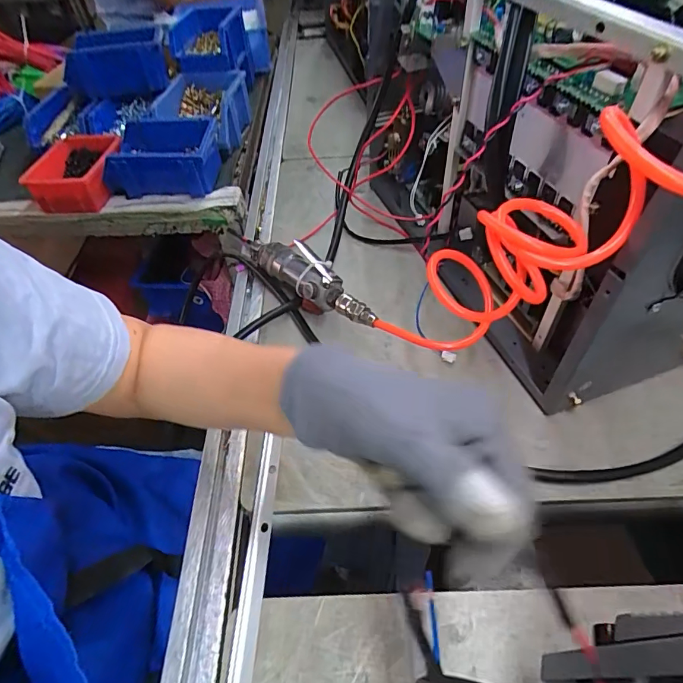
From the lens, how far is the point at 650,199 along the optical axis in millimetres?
275

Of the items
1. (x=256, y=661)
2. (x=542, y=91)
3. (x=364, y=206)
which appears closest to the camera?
(x=256, y=661)

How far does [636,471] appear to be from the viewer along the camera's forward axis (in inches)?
15.91

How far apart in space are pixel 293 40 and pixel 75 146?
77.7 centimetres

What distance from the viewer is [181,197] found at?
26.65 inches

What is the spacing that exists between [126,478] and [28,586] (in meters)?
0.28

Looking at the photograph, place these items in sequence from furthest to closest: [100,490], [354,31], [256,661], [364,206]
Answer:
1. [354,31]
2. [364,206]
3. [100,490]
4. [256,661]

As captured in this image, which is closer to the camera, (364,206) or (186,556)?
(186,556)

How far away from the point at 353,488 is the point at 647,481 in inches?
10.21

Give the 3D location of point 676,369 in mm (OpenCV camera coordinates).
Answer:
(350, 29, 473)

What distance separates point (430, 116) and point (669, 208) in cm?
43.6

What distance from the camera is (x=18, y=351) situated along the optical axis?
0.24 m

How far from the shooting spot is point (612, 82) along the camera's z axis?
0.33 meters

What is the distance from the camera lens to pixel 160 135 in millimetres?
675

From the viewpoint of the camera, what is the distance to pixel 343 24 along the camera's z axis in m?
1.05

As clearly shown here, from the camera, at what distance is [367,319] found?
46.8 cm

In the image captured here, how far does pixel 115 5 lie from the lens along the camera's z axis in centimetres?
129.7

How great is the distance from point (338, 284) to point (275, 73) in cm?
79.4

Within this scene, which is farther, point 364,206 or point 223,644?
point 364,206

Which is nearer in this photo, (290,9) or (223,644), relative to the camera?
(223,644)

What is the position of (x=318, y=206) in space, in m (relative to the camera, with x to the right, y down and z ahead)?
(-0.036, -0.210, 0.706)

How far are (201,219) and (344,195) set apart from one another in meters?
0.21

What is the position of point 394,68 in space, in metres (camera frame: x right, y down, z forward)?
(0.067, -0.349, 0.581)
